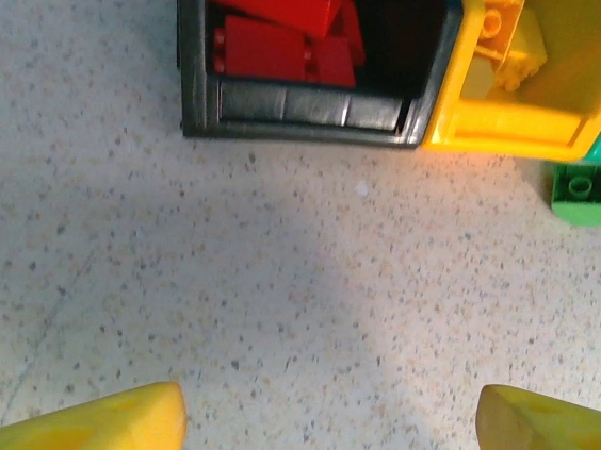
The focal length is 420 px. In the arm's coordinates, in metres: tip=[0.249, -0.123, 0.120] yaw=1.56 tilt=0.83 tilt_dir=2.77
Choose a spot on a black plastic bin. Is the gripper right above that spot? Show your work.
Black plastic bin: at (389, 109)
Going straight down, the gripper lands at: (246, 391)
Error right in the picture ≈ 0.054 m
Error up in the picture ≈ 0.135 m
Picture right, in the arm's axes = (cos(yaw), sin(yaw)) = (cos(1.56), sin(1.56)) = (0.011, 1.000)
Picture up, in the arm's axes = (-sin(yaw), cos(yaw)) = (-1.000, 0.011)
Move = error right × picture right + error up × picture up = 0.054 × (0.011, 1.000) + 0.135 × (-1.000, 0.011) = (-0.134, 0.055) m
Target = tip + move = (0.249, -0.123) + (-0.134, 0.055) = (0.115, -0.068) m
Length of the move = √((-0.134)² + 0.055²) = 0.145 m
Lined up (within 0.02 m)? 0.145 ≥ 0.02, so no
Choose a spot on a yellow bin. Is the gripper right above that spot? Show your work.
Yellow bin: at (573, 52)
Going straight down, the gripper lands at: (246, 391)
Error right in the picture ≈ 0.180 m
Error up in the picture ≈ 0.201 m
Picture right, in the arm's axes = (cos(yaw), sin(yaw)) = (cos(1.56), sin(1.56)) = (0.011, 1.000)
Picture up, in the arm's axes = (-sin(yaw), cos(yaw)) = (-1.000, 0.011)
Move = error right × picture right + error up × picture up = 0.180 × (0.011, 1.000) + 0.201 × (-1.000, 0.011) = (-0.199, 0.182) m
Target = tip + move = (0.249, -0.123) + (-0.199, 0.182) = (0.050, 0.059) m
Length of the move = √((-0.199)² + 0.182²) = 0.270 m
Lined up (within 0.02 m)? 0.270 ≥ 0.02, so no
